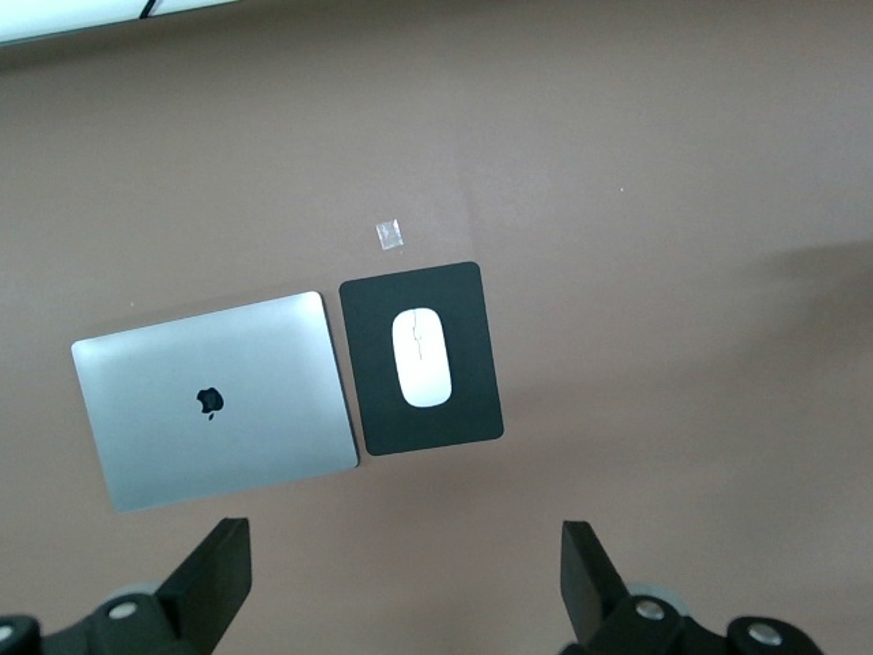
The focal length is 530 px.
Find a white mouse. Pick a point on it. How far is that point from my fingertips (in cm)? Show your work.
Where the fingertips would meet: pixel (407, 533), depth ≈ 16.4 cm
White mouse: pixel (416, 330), depth ≈ 60.6 cm
Ahead = object depth - fingertip depth = 60.6 - 16.4 = 44.2 cm
Right of the fingertips ≈ -1.7 cm
Down from the fingertips ≈ -6.5 cm
Straight-line distance = √(ahead² + right² + down²) = √(44.2² + (-1.7)² + (-6.5)²) = 44.7 cm
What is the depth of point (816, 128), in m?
0.58
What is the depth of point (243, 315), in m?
0.60
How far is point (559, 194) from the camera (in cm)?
59.0
